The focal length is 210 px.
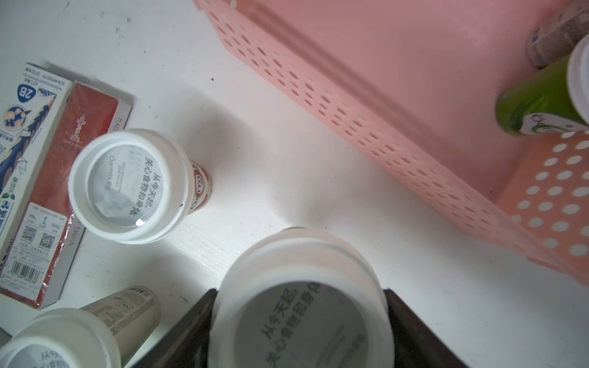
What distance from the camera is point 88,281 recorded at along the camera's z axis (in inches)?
7.95

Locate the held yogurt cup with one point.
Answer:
(300, 305)

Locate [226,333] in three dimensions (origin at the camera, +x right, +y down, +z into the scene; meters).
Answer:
(-0.023, 0.047, 0.069)

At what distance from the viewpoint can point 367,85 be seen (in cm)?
21.0

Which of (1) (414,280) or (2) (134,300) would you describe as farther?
(1) (414,280)

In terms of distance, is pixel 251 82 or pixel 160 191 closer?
pixel 160 191

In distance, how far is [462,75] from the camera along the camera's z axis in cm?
21.1

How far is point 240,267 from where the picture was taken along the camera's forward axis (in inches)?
2.98

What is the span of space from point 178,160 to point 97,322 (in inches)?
4.58

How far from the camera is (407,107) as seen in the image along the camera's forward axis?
8.25 inches

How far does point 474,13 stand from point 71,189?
373 millimetres

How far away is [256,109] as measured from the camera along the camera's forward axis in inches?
8.20

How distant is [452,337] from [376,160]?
179 mm

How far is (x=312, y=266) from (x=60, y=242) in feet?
0.827

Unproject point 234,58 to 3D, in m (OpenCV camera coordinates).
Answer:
(-0.062, -0.118, 0.210)

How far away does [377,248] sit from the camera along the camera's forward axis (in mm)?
205

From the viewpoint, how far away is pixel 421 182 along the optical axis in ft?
0.563
